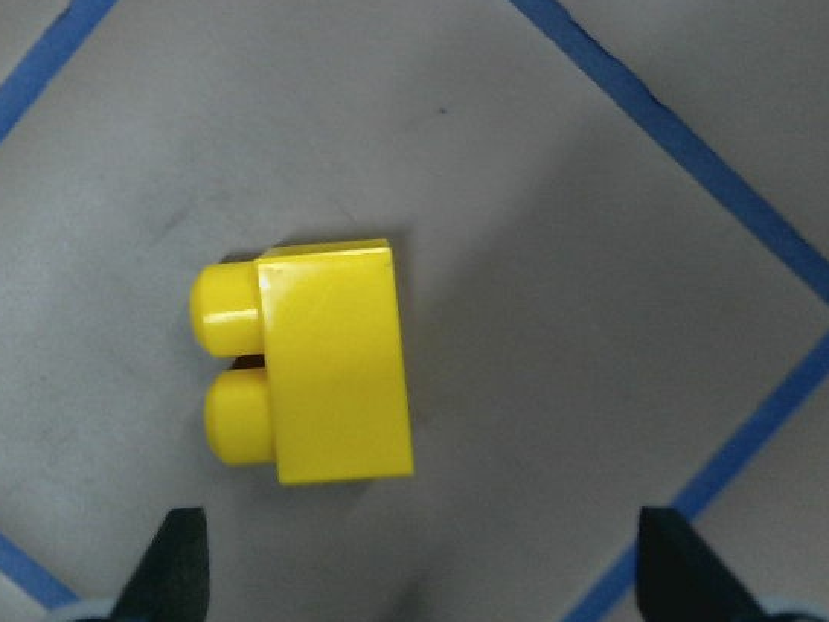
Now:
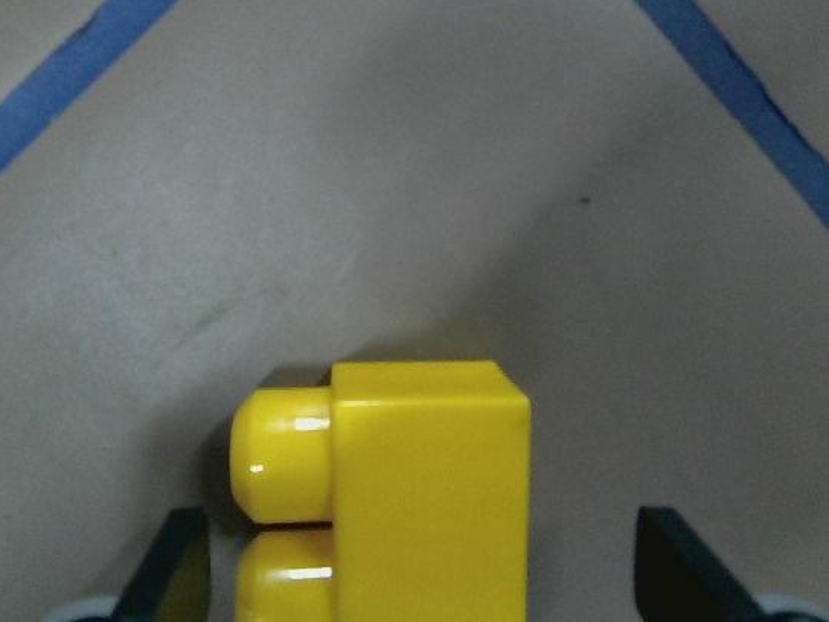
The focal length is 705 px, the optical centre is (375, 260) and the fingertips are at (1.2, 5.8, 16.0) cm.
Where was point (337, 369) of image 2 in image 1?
[268, 251]
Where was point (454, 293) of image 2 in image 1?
[352, 190]
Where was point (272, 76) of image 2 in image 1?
[202, 37]
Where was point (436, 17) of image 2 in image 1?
out of view
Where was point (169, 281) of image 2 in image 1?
[143, 195]
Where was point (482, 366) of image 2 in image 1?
[374, 240]
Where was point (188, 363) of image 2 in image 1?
[161, 256]
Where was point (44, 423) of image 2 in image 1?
[63, 307]
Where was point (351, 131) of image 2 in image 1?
[264, 74]
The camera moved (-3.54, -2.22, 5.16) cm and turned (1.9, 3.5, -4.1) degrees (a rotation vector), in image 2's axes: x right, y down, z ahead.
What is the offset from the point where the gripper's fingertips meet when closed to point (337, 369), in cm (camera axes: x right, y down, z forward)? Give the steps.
Same point in image 1: (268, 251)
Lens distortion: small
Corrected for the turn = (268, 251) rotated by (-1.9, -3.5, 4.1) degrees = (224, 265)
Shift in x = 224 - 337 = -113 px
Pixels from centre = 224 - 375 = -151 px
Depth = (focal length * move right - pixels from centre * move ahead) / shift = (705 * (-3.54) - (-151) * 5.16) / (-113) = (-2495.7 - (-779.16)) / (-113) = -1716.54 / (-113) = 15.2 cm
Right of the camera = (x - centre x) * depth / focal length = (337 - 375) * 15.2 / 705 = -0.8 cm
Down from the camera = (y - centre y) * depth / focal length = (369 - 260) * 15.2 / 705 = 2.4 cm
From the fingertips = (right, down, depth) - fingertips = (-0.8, 2.4, 15.2) - (1.2, 5.8, 16.0) = (-2.0, -3.4, -0.8) cm
Is that point where the fingertips would close? no
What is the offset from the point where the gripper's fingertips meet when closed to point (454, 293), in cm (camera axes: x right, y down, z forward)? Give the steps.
Same point in image 1: (352, 190)
Lens distortion: small
Corrected for the turn = (352, 190) rotated by (-1.9, -3.5, 4.1) degrees = (313, 210)
Shift in x = 313 - 454 = -141 px
Pixels from centre = 313 - 375 = -62 px
Depth = (focal length * move right - pixels from centre * move ahead) / shift = (705 * (-3.54) - (-62) * 5.16) / (-141) = (-2495.7 - (-319.92)) / (-141) = -2175.78 / (-141) = 15.4 cm
Right of the camera = (x - centre x) * depth / focal length = (454 - 375) * 15.4 / 705 = 1.7 cm
Down from the camera = (y - centre y) * depth / focal length = (293 - 260) * 15.4 / 705 = 0.7 cm
From the fingertips = (right, down, depth) - fingertips = (1.7, 0.7, 15.4) - (1.2, 5.8, 16.0) = (0.5, -5.1, -0.6) cm
Is that point where the fingertips would close? no
